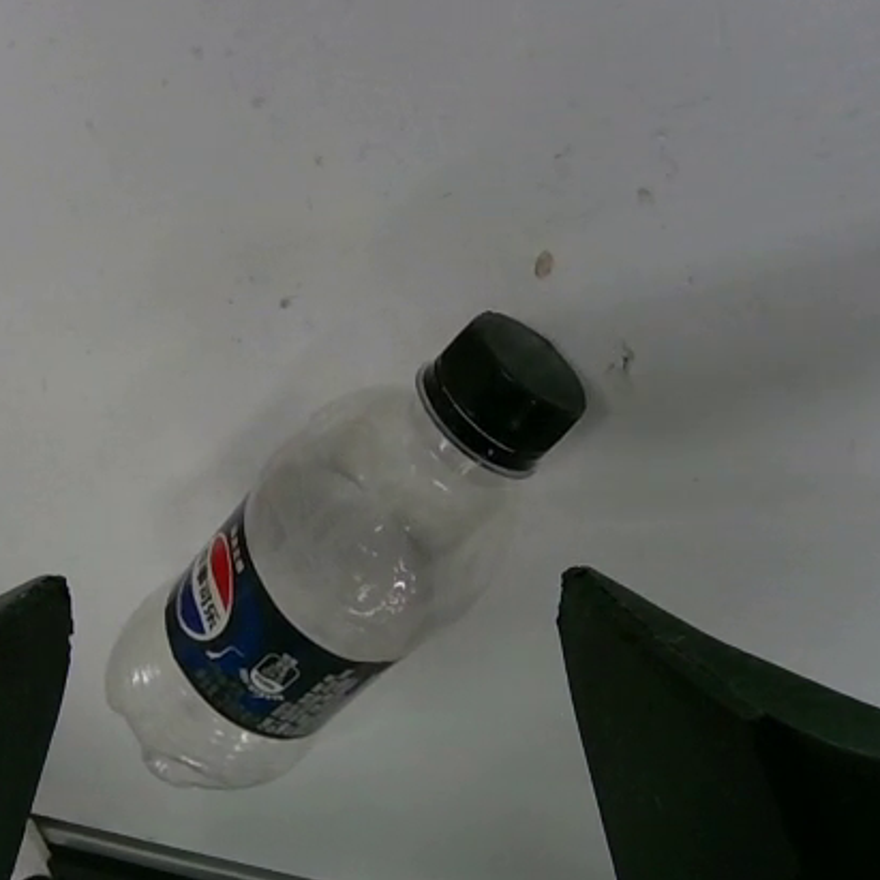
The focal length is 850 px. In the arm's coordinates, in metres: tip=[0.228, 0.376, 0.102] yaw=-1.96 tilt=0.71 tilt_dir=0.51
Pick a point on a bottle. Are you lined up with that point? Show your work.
Bottle: pixel (371, 532)
Spot straight below the gripper: (426, 499)
Gap right in the image ~ -0.008 m
Gap up in the image ~ -0.006 m
Image right, in the arm's axes = (cos(yaw), sin(yaw)) = (cos(-1.96), sin(-1.96)) = (-0.379, -0.925)
Image up, in the arm's axes = (-sin(yaw), cos(yaw)) = (0.925, -0.379)
Move = gap right * image right + gap up * image up = -0.008 * (-0.379, -0.925) + (-0.006) * (0.925, -0.379) = (-0.003, 0.010) m
Goal = tip + move = (0.228, 0.376) + (-0.003, 0.010) = (0.225, 0.386) m
Distance to move = sqrt((-0.003)**2 + 0.010**2) = 0.010 m
Lined up (within 0.02 m)? 0.010 < 0.02, so yes
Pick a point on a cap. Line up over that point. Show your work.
Cap: pixel (499, 388)
Spot straight below the gripper: (426, 499)
Gap right in the image ~ 0.015 m
Gap up in the image ~ 0.028 m
Image right, in the arm's axes = (cos(yaw), sin(yaw)) = (cos(-1.96), sin(-1.96)) = (-0.379, -0.925)
Image up, in the arm's axes = (-sin(yaw), cos(yaw)) = (0.925, -0.379)
Move = gap right * image right + gap up * image up = 0.015 * (-0.379, -0.925) + 0.028 * (0.925, -0.379) = (0.020, -0.024) m
Goal = tip + move = (0.228, 0.376) + (0.020, -0.024) = (0.248, 0.352) m
Distance to move = sqrt(0.020**2 + (-0.024)**2) = 0.031 m
Lined up already (within 0.02 m)? 0.031 >= 0.02, so no
